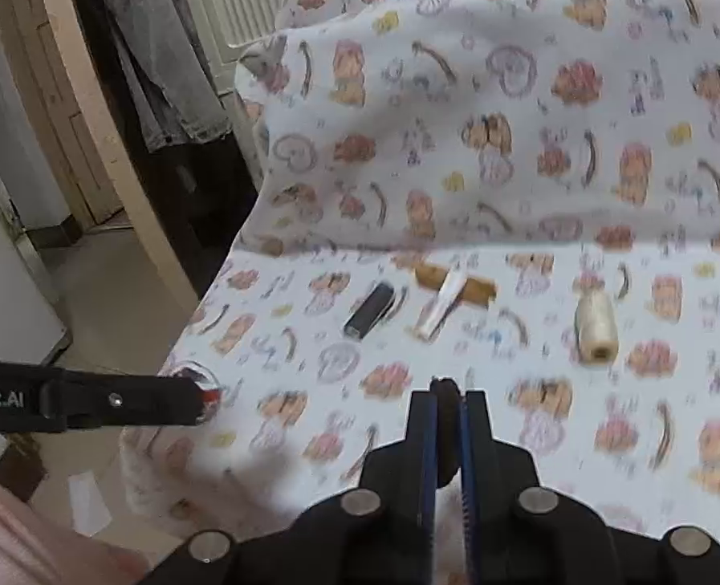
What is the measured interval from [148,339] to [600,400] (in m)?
1.219

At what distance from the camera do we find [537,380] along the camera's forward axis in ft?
0.894

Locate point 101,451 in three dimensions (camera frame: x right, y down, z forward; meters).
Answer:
(-0.596, 0.353, 0.961)

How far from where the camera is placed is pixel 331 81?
0.318m

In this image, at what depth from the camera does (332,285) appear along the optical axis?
0.413 m

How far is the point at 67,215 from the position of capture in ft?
6.900

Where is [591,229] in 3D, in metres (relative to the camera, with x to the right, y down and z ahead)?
(0.172, -0.047, 0.335)

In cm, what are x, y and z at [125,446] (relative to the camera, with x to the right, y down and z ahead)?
(-18.9, 12.0, 34.5)

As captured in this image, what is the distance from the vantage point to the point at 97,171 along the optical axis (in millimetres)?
2073

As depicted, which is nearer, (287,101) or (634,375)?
(634,375)

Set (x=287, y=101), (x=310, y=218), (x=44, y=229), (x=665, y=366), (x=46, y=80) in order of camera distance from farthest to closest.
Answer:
(x=44, y=229) > (x=46, y=80) > (x=310, y=218) > (x=287, y=101) > (x=665, y=366)

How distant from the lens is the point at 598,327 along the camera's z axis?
0.858 ft

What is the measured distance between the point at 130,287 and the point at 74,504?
32.42 inches

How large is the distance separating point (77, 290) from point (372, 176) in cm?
171.2

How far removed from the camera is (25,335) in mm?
1214

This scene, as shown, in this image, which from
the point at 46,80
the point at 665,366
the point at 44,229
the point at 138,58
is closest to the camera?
the point at 665,366

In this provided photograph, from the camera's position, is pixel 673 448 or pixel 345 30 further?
pixel 345 30

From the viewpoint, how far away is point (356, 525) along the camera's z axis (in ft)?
0.236

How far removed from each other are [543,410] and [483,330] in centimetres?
7.9

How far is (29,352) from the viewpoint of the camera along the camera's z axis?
122.9 centimetres

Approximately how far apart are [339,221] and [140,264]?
1.442 meters

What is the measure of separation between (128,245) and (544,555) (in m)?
1.999

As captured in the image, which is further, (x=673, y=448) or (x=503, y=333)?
(x=503, y=333)
